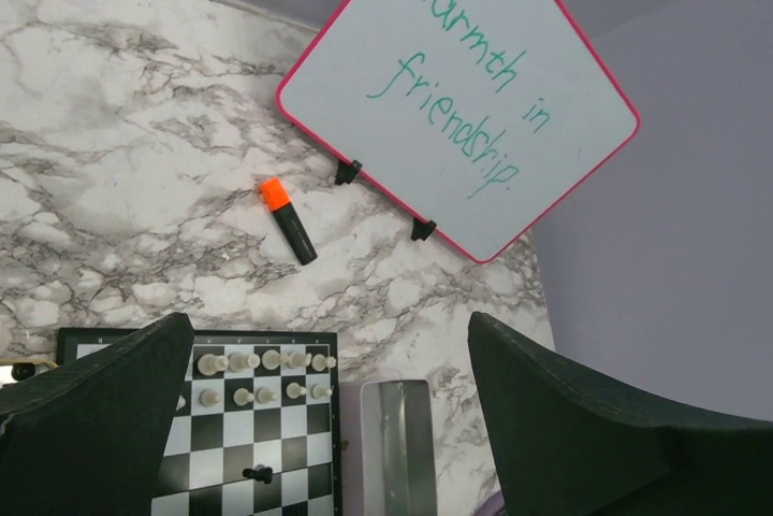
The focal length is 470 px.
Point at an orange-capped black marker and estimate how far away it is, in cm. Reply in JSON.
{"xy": [278, 203], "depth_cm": 52.6}
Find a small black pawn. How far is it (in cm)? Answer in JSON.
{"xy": [262, 473], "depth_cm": 45.0}
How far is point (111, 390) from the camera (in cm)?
9.7
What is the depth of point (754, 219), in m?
0.677
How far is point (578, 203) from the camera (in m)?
0.866
